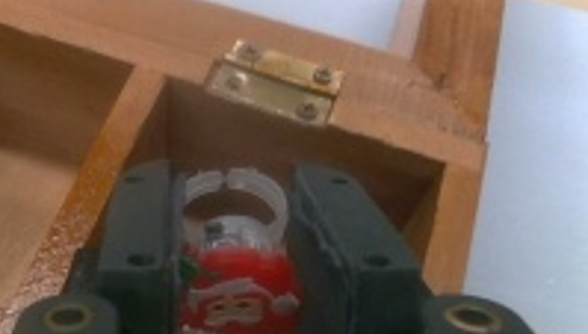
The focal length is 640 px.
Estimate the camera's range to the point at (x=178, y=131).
14.3cm.
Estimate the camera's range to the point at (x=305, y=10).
20.5cm.
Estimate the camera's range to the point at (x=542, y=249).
17.9cm.
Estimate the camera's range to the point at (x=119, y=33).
13.5cm.
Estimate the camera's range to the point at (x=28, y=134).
16.8cm.
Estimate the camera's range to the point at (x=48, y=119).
15.8cm.
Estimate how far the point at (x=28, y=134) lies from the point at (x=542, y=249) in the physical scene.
14.0cm.
